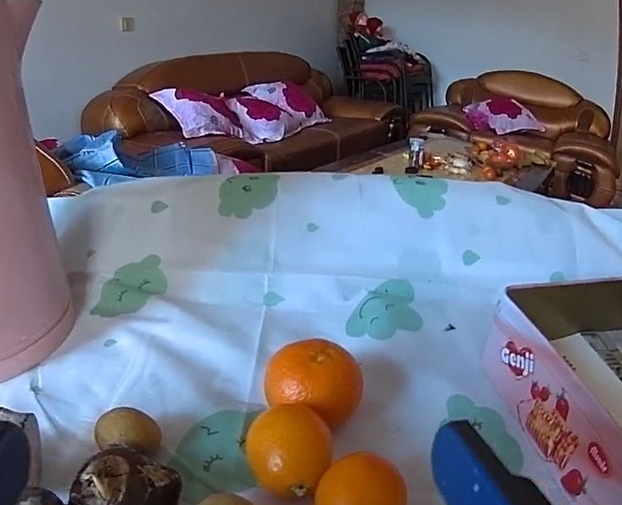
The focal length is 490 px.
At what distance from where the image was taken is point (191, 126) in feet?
7.419

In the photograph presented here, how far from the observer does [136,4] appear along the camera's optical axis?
253.5cm

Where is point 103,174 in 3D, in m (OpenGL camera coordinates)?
(-0.540, 0.213, -1.192)

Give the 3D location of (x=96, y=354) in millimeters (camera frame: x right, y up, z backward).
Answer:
(-126, -60, -264)

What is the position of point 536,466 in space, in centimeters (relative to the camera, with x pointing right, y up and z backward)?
(11.3, -9.9, -20.2)

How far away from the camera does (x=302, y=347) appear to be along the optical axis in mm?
228

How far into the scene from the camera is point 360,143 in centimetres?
305.2

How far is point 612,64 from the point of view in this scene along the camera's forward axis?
10.941 ft

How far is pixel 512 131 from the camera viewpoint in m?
3.190

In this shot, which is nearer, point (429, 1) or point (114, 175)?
point (114, 175)

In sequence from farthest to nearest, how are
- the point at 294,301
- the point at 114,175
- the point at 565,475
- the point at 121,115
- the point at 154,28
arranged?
the point at 154,28, the point at 121,115, the point at 114,175, the point at 294,301, the point at 565,475

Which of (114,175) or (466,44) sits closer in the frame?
(114,175)

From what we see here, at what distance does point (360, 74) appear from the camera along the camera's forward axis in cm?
393.6

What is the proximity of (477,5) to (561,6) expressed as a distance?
771 millimetres

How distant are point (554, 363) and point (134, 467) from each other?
0.190 m

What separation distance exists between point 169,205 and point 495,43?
425.4 centimetres

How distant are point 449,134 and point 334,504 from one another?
3.439 m

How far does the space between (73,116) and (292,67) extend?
5.606 ft

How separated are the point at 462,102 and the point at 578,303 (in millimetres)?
3796

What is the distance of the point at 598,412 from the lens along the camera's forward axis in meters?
0.172

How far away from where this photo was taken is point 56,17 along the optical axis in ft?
7.013

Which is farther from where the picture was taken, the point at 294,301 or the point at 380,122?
the point at 380,122

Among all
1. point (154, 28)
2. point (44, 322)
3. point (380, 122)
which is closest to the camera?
point (44, 322)
